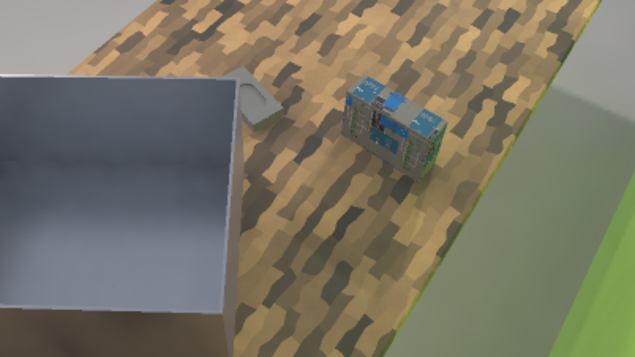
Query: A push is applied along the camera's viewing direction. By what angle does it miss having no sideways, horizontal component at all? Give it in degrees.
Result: Roughly 34°.
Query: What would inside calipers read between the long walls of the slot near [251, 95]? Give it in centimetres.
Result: Roughly 2.3 centimetres.
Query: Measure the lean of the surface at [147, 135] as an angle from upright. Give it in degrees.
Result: Roughly 0°.
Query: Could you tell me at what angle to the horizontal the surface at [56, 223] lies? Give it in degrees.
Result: Roughly 0°.
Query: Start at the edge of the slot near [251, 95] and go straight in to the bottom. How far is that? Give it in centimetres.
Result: Roughly 0.3 centimetres.
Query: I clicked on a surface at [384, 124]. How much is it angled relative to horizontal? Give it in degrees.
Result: Roughly 89°.
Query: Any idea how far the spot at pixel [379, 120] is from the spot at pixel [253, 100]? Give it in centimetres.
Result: Roughly 17.1 centimetres.
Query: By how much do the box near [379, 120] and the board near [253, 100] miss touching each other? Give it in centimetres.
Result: Roughly 7.6 centimetres.
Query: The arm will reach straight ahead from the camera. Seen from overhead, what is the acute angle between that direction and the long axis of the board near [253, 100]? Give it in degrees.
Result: Roughly 43°.
